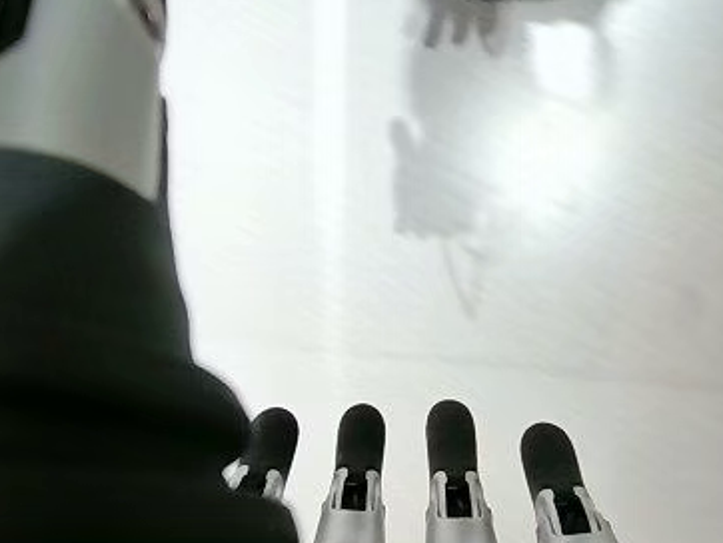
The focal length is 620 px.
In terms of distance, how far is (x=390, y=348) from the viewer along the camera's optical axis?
693 mm

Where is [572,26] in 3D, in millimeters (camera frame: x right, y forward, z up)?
(188, 568, 216)

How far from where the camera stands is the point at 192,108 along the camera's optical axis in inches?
25.50

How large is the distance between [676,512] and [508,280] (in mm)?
338

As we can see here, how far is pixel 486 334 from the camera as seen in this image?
0.67 metres

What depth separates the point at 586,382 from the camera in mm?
670

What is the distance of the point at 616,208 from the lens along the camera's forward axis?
2.001 feet

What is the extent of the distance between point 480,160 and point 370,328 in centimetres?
21.6

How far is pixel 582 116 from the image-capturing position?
59.0 cm

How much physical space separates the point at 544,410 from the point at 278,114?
0.43 metres

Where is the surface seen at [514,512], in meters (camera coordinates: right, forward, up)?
(0.185, 0.736, -0.291)

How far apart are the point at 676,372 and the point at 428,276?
27.9 centimetres

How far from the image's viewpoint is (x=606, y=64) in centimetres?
57.4

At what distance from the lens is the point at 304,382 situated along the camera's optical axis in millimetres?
720

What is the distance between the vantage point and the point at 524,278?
0.65 m

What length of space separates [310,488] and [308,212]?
34.8 cm

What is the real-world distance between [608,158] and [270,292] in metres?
0.37

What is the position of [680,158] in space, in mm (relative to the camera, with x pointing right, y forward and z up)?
(298, 586, 104)
